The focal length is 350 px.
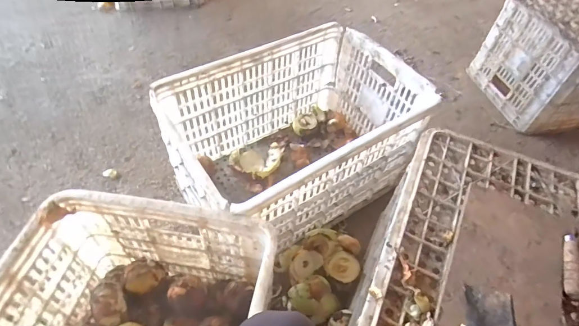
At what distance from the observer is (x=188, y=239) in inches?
22.28

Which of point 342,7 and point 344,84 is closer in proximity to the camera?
point 344,84

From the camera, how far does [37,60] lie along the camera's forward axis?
1098 mm

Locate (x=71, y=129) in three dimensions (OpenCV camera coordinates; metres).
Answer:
(-0.568, -0.087, 0.922)

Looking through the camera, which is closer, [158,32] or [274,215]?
[274,215]

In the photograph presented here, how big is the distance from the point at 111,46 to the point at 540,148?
1375 millimetres

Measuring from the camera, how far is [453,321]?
40.8cm

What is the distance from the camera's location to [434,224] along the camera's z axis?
0.505 m

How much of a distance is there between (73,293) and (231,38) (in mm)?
930

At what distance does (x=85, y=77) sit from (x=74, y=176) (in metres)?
0.375

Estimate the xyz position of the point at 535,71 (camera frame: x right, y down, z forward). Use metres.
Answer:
(0.681, -0.253, 0.982)

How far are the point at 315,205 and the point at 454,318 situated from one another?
0.336 m

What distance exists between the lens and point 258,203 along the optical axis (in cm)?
54.3

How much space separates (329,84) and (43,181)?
2.460ft

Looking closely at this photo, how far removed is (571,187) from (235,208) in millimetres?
532

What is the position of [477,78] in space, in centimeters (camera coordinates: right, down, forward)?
(62.4, -27.9, 117.7)

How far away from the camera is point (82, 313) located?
0.605 meters

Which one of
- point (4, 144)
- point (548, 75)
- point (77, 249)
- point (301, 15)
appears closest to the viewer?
point (77, 249)

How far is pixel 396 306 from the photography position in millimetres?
440

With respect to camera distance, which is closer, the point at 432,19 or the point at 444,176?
the point at 444,176

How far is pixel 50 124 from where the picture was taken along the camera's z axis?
927mm

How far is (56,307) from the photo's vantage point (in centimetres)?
54.7

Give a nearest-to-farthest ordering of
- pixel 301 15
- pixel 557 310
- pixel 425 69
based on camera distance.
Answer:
1. pixel 557 310
2. pixel 425 69
3. pixel 301 15
